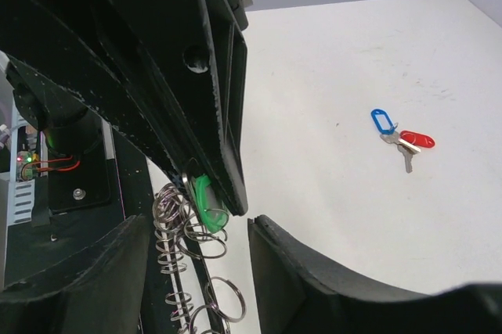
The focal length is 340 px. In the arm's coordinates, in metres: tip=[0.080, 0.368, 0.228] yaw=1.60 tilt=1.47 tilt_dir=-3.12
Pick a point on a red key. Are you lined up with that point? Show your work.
Red key: pixel (418, 139)
Going straight down, the gripper lands at: (197, 222)
Error right in the picture ≈ 0.307 m
Error up in the picture ≈ 0.238 m
Picture right, in the arm's axes = (cos(yaw), sin(yaw)) = (cos(1.60), sin(1.60)) = (-0.029, 1.000)
Picture up, in the arm's axes = (-sin(yaw), cos(yaw)) = (-1.000, -0.029)
Move = error right × picture right + error up × picture up = 0.307 × (-0.029, 1.000) + 0.238 × (-1.000, -0.029) = (-0.247, 0.300) m
Target = tip + move = (0.080, 0.368) + (-0.247, 0.300) = (-0.167, 0.668) m
Length of the move = √((-0.247)² + 0.300²) = 0.389 m
Lined up (within 0.02 m)? 0.389 ≥ 0.02, so no
